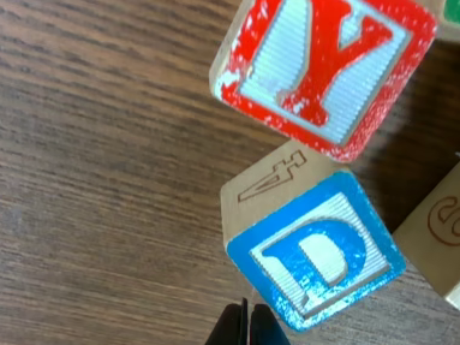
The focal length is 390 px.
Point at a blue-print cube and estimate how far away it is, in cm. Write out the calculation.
Location: (312, 250)
Opposite edges: (241, 271), (365, 195)
Size in the image = √((365 - 241)² + (271 - 195)²) = 145 px
Actual size ≈ 3.0 cm
Distance from the camera = focal length × actual size / size in the image = 390 × 3.0 / 145 = 8.1 cm
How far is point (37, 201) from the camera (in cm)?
10.3
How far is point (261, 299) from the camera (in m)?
0.120
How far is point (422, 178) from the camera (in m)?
0.110
